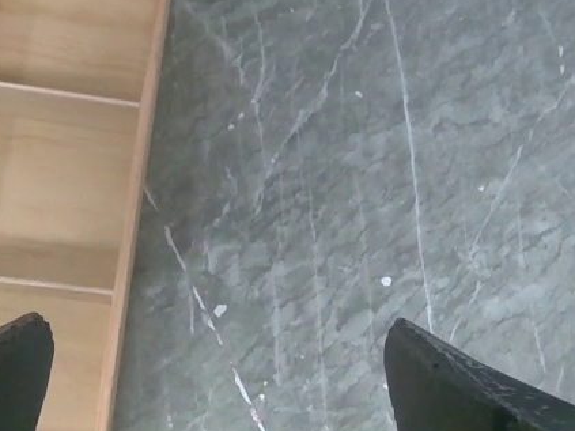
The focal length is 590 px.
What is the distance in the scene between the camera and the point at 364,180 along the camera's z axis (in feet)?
1.34

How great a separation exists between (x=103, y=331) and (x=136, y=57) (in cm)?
17.9

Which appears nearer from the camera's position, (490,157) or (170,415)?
(170,415)

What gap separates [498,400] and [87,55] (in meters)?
0.36

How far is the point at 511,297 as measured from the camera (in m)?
0.41

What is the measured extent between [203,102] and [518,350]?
0.887 ft

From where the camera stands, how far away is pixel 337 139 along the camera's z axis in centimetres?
41.0

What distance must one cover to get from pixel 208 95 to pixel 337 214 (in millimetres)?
117

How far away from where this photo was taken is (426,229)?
409 mm

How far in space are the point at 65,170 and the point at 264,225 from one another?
0.13m

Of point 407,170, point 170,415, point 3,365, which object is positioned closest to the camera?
point 3,365

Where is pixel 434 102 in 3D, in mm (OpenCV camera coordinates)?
(103, -79, 431)

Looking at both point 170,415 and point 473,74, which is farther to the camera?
point 473,74

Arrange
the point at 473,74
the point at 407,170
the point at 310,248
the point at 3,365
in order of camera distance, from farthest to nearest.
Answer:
the point at 473,74 → the point at 407,170 → the point at 310,248 → the point at 3,365

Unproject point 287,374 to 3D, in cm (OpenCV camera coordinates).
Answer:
(0.0, 10.1, 36.8)

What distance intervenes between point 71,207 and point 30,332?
0.24m

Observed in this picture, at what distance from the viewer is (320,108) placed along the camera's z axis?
41.2 cm

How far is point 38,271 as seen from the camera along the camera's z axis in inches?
13.59

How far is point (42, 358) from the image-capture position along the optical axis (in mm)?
136

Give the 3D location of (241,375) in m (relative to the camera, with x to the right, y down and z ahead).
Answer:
(-0.029, 0.101, 0.362)

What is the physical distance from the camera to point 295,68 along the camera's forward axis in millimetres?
415

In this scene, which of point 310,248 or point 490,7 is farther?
point 490,7

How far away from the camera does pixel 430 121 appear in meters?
0.43
